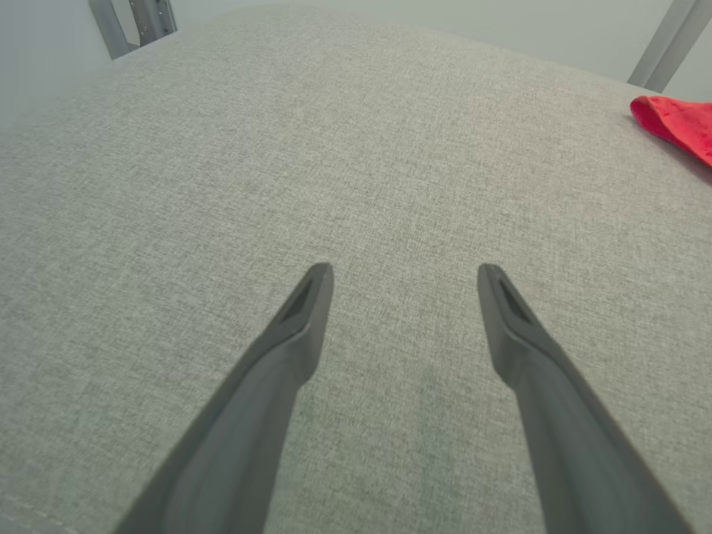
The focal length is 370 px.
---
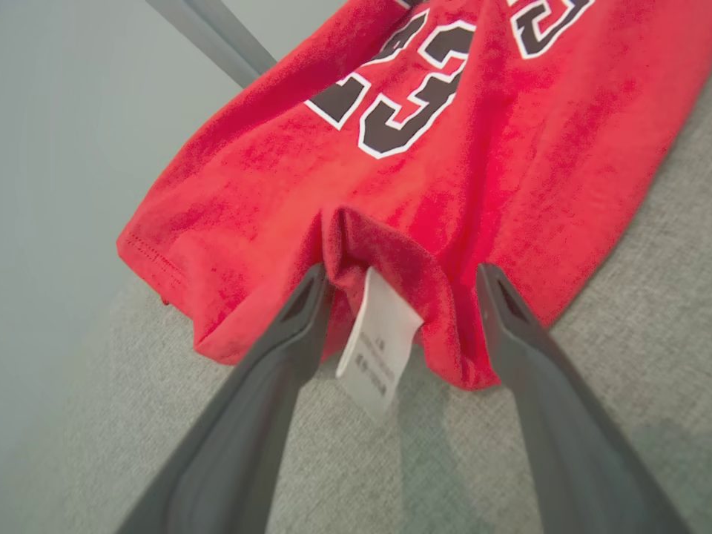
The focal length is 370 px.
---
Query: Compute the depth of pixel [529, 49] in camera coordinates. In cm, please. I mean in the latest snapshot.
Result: around 14.1 cm
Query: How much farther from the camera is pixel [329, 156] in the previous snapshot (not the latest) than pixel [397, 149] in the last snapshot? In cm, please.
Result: 3.5 cm
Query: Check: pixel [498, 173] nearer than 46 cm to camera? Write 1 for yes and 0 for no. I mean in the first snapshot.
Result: 1
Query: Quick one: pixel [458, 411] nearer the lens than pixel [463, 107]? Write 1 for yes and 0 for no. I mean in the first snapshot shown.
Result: 1
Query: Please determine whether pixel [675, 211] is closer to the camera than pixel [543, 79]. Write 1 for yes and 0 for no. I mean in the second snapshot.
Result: 1
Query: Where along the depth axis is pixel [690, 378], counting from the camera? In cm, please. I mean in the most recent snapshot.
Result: around 7.9 cm
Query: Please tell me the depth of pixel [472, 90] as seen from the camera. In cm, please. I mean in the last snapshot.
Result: around 13.7 cm
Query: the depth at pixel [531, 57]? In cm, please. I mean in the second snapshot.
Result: around 13.9 cm
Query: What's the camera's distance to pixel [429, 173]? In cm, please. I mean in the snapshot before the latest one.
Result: around 19.2 cm
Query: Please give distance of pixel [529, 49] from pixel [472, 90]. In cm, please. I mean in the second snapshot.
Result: around 3.4 cm
